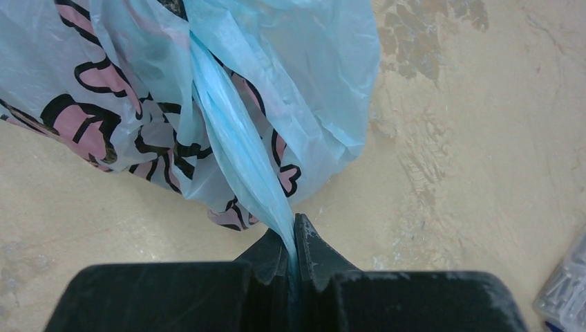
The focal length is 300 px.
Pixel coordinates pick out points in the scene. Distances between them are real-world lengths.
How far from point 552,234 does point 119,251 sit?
443 millimetres

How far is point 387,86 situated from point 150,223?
0.247 metres

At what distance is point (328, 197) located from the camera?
0.278m

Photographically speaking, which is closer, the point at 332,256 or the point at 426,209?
the point at 332,256

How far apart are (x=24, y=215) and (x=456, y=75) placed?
40.4cm

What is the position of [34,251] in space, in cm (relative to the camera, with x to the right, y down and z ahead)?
(-20.2, 6.2, 22.7)

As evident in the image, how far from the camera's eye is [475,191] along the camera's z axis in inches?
12.35

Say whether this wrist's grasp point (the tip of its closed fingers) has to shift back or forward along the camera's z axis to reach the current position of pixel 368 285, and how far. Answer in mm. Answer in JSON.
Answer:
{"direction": "back", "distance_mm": 115}

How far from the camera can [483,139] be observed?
0.316 metres

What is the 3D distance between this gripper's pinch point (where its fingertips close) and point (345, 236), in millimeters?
146

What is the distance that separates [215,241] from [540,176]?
355mm

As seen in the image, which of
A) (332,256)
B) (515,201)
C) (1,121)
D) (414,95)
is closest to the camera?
(332,256)

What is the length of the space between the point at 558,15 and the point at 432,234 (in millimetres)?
293

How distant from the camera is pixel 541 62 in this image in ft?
1.096

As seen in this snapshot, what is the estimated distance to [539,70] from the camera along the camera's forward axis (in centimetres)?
33.3

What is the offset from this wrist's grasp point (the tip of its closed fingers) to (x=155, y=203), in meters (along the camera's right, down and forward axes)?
(-0.115, 0.001, 0.097)

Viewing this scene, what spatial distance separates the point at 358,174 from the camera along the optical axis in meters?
0.285

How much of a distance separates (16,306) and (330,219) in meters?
0.255

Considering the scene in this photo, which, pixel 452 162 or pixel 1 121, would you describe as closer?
pixel 1 121

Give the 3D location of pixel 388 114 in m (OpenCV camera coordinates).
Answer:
(0.088, -0.054, 0.292)

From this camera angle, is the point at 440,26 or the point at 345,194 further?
the point at 440,26

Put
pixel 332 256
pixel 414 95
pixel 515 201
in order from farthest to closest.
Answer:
pixel 515 201
pixel 414 95
pixel 332 256

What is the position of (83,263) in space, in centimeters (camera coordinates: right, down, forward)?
(-17.0, 7.4, 23.4)

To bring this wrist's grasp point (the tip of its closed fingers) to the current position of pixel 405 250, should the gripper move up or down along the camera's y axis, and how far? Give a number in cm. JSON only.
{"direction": "down", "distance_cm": 5.3}

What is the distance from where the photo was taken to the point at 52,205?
22.9 centimetres

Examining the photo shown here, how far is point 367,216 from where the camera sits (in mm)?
287

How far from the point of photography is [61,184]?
0.231m
